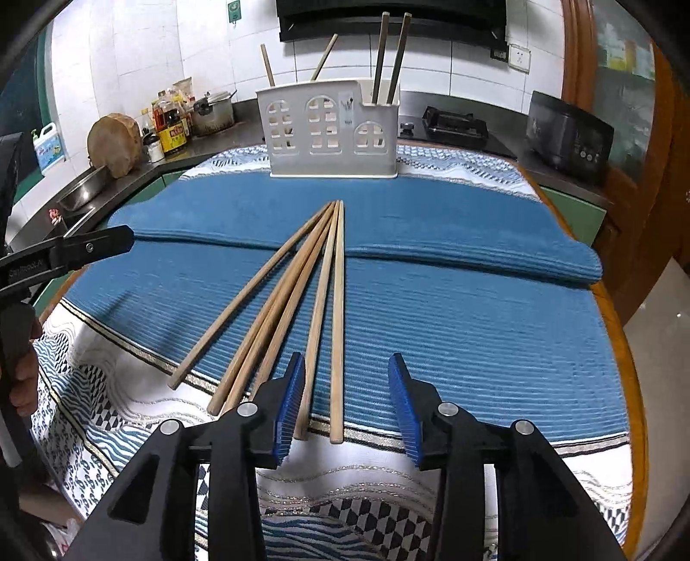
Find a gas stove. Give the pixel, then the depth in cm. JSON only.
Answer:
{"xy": [453, 123], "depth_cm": 67.1}

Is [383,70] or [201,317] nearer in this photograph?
[201,317]

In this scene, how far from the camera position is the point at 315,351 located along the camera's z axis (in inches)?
6.52

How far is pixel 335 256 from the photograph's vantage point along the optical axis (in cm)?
22.6

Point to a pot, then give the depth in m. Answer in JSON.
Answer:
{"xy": [213, 112], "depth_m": 0.846}

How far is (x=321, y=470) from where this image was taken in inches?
4.66

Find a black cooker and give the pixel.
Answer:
(569, 133)

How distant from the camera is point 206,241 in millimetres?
269

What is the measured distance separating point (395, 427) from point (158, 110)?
1.250 metres

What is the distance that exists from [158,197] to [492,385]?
55.7 cm

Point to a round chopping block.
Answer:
(114, 142)

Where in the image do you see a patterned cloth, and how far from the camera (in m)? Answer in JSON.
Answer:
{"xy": [388, 487], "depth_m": 0.110}

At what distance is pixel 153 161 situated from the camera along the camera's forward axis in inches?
30.10

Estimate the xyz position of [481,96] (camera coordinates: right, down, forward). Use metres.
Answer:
(0.562, -0.810, 0.752)

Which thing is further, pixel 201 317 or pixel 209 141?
pixel 209 141

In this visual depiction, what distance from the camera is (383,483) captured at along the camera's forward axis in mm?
112

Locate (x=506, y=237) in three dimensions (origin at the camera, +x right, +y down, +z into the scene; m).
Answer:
(0.162, -0.056, 0.226)

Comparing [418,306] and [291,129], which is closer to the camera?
[418,306]

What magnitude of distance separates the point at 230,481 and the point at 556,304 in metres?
0.259

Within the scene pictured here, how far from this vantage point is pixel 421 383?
0.095m

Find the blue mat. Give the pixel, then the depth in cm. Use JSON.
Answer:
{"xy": [474, 336], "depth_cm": 17.1}

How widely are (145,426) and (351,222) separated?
256 mm

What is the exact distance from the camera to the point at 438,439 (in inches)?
2.70
